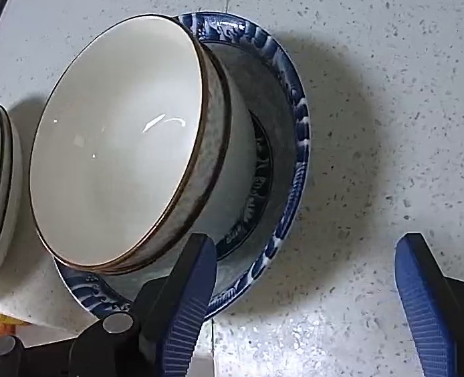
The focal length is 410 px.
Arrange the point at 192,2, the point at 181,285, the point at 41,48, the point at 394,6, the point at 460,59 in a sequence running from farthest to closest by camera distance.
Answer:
1. the point at 41,48
2. the point at 192,2
3. the point at 394,6
4. the point at 460,59
5. the point at 181,285

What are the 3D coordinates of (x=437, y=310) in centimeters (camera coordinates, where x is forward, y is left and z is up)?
(8.2, -4.5, -2.9)

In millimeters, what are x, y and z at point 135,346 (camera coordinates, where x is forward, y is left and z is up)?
(82, 21, -34)

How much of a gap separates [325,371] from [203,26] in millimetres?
189

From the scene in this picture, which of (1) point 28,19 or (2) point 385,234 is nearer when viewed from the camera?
(2) point 385,234

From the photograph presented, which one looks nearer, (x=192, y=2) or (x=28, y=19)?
(x=192, y=2)

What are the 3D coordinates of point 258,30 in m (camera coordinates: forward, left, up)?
(0.184, -0.011, 0.074)

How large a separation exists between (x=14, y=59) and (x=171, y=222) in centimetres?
43.3

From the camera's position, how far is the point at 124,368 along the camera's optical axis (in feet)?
0.251

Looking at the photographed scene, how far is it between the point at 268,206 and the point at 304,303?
53 mm

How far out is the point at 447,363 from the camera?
0.226 feet

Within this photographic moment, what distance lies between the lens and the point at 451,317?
0.256 ft

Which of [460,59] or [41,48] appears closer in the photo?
[460,59]

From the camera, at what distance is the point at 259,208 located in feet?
0.669

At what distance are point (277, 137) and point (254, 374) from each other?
0.418ft

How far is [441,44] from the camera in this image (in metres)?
0.195

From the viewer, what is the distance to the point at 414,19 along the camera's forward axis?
0.678 feet

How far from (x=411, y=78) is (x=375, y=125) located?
0.034m

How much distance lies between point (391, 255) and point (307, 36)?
0.143m

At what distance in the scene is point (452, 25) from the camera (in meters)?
0.193

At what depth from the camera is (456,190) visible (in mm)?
175

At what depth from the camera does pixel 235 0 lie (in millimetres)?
281

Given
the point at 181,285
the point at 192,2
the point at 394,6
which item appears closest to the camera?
the point at 181,285
